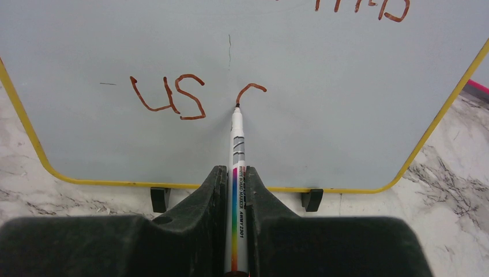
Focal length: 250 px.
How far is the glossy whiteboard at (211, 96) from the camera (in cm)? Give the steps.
Physical span ≈ 34.1 cm
Endpoints: (10, 96), (449, 96)
Apparent span = 449 − 10 = 439 px
Depth = focal length × physical span / apparent span = 250 × 34.1 / 439 = 19.4 cm
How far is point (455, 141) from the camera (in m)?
0.340
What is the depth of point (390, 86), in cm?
19.6
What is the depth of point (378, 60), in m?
0.182
